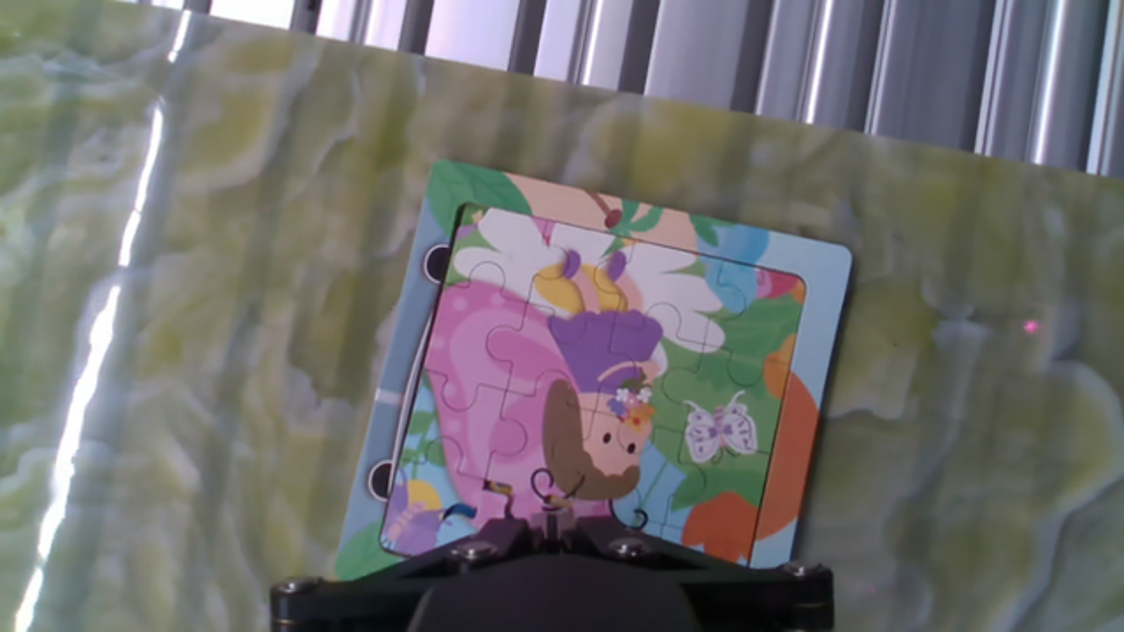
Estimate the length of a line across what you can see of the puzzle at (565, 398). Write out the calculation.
Real size ≈ 13.9 cm
Edges: (411, 365), (809, 451)
Size in the image = √((809 − 411)² + (451 − 365)²) = 407 px
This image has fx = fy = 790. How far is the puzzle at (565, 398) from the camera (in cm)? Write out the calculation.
Distance = focal length × real size / size in the image = 790 × 13.9 / 407 = 27.0 cm
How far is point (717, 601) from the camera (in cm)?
11.9
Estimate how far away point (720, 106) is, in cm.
28.4
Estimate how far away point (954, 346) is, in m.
0.274
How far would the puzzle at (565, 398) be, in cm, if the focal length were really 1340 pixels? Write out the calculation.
Distance = focal length × real size / size in the image = 1340 × 13.9 / 407 = 45.8 cm
